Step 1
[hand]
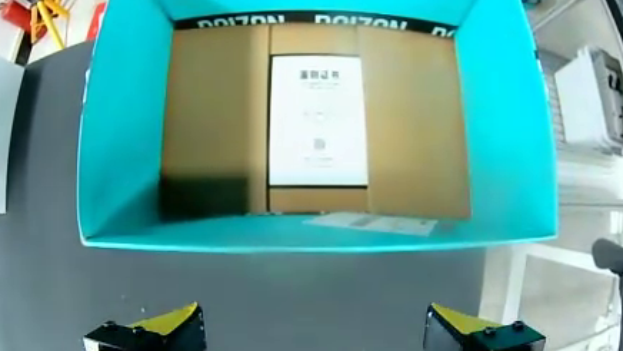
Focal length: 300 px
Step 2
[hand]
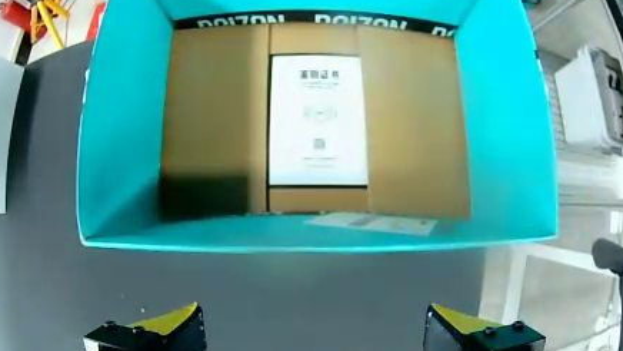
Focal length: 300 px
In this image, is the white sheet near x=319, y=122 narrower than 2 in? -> No.
